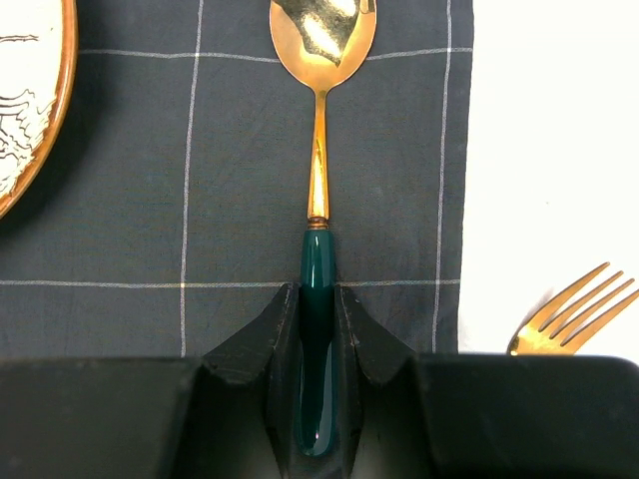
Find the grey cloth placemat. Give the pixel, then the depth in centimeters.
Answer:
(120, 200), 14.5 centimeters

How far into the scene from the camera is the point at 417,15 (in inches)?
6.10

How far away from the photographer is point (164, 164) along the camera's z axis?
146 millimetres

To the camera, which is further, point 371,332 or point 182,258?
point 182,258

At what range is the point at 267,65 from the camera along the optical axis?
0.493ft

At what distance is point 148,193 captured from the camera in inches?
5.74

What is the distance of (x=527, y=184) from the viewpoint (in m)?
0.16

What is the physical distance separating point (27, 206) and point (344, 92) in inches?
4.93

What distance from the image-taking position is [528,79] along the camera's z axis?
159mm

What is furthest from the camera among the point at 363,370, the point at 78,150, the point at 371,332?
the point at 78,150

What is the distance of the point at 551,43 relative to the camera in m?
0.16

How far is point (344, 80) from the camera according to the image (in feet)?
0.49

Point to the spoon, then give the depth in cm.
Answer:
(318, 190), 14.7 cm

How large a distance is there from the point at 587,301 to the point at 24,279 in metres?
0.22

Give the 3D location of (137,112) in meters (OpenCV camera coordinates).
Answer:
(-0.067, -0.047, 0.146)

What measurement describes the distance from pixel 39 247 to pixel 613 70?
0.778 feet

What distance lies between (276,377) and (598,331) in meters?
0.15

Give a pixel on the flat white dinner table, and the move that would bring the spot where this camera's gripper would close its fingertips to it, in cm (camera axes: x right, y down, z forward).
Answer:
[539,150], offset (9.1, -5.7, 0.9)

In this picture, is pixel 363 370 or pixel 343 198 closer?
pixel 363 370

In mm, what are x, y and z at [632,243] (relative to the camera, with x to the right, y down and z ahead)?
(131, 2, 160)
